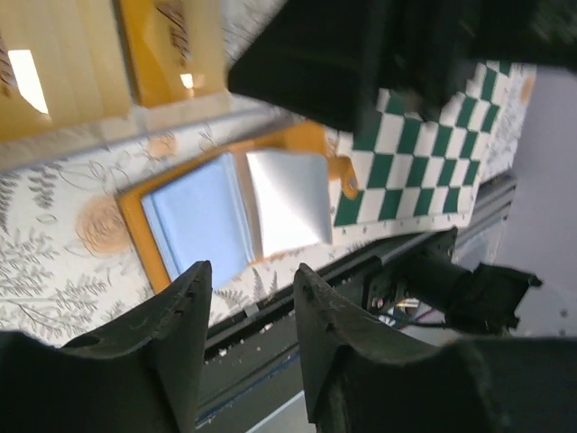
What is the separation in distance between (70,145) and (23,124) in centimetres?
3.0

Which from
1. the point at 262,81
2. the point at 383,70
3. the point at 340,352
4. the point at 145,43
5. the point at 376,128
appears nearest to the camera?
the point at 340,352

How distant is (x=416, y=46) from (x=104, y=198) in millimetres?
178

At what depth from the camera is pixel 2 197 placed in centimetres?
18.2

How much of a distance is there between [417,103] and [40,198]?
0.616 ft

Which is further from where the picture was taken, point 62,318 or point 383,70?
point 62,318

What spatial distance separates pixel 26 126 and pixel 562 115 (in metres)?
0.705

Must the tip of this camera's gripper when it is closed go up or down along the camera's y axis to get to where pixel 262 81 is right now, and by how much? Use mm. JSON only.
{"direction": "up", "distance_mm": 79}

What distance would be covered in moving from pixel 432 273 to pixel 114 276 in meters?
0.379

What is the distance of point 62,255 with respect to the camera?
8.34 inches

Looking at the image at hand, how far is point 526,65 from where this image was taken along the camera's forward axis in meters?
0.138

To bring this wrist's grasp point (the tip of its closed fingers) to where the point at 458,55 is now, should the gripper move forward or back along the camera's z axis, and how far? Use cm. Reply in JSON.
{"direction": "back", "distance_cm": 2.0}

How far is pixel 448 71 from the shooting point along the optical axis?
0.432 ft

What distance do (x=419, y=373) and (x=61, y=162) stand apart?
209 millimetres

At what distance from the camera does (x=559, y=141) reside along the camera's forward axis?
0.634 metres

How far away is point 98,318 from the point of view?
0.788 ft

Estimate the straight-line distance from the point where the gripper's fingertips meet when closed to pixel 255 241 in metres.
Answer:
0.160

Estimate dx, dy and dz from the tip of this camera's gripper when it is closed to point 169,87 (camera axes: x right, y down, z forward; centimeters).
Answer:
(-5.1, -9.2, 6.3)

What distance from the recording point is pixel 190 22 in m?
0.211

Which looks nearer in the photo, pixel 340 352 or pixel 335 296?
pixel 340 352

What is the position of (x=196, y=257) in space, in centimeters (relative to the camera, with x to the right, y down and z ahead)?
(-6.5, 2.9, 26.5)

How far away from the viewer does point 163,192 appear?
232mm

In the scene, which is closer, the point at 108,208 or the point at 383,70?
the point at 383,70

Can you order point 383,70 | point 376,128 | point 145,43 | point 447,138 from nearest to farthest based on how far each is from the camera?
point 383,70, point 145,43, point 376,128, point 447,138

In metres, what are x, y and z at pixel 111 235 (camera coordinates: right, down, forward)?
(-0.109, 0.012, 0.229)

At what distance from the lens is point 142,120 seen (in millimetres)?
220

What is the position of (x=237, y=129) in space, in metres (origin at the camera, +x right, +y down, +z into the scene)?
(-0.036, -0.060, 0.268)
